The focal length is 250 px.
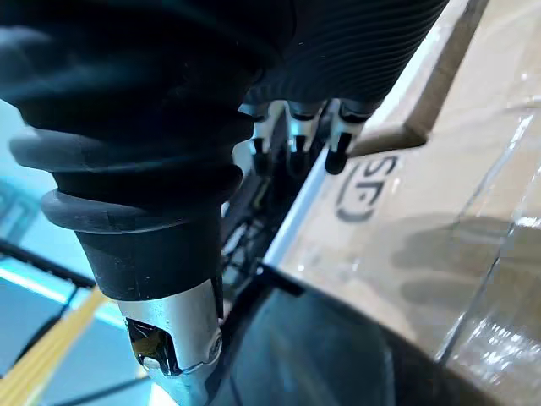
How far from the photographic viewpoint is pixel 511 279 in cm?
10.1

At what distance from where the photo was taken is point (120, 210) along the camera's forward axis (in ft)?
0.180

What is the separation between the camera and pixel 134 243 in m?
0.065

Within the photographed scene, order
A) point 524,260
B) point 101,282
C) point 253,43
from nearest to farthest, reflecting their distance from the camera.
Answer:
point 253,43 < point 101,282 < point 524,260

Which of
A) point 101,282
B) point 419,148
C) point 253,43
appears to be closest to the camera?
point 253,43

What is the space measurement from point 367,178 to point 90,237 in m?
0.225

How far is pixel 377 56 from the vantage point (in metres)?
0.073

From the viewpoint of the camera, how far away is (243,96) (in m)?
0.061

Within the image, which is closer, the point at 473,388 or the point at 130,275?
the point at 130,275

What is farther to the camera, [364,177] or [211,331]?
[364,177]

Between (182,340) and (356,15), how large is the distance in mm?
104

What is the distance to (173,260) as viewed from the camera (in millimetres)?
71

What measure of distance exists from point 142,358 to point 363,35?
0.115 m

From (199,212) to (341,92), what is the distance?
2.57 inches

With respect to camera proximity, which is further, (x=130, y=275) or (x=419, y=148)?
(x=419, y=148)

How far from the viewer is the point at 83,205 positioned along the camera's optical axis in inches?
2.15

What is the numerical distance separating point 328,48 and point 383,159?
0.182 m

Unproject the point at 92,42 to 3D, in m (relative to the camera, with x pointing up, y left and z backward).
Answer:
(0.026, 0.027, -0.039)

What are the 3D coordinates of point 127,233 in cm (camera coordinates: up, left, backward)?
(-0.5, 3.4, -6.4)

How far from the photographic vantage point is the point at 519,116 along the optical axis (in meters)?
0.138

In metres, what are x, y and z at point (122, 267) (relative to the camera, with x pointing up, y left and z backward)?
(-0.014, 0.038, -0.068)

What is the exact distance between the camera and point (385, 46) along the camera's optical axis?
70mm

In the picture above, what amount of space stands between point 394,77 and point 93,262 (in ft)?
0.355
